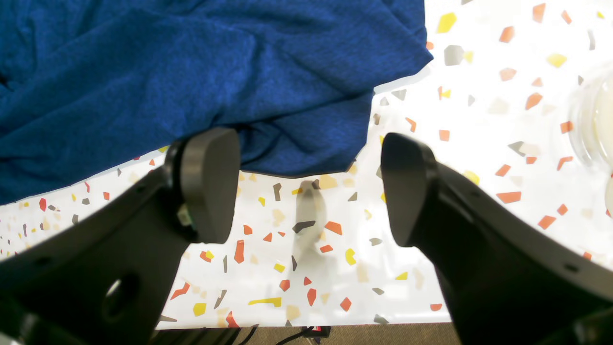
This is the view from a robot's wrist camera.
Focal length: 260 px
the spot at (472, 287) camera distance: 64 millimetres
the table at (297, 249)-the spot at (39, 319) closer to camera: the spot at (39, 319)
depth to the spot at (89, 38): 231 millimetres
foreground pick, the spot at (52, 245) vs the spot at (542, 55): the spot at (52, 245)
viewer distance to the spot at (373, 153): 199 millimetres
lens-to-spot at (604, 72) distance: 162 millimetres
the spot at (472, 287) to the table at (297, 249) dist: 165 millimetres
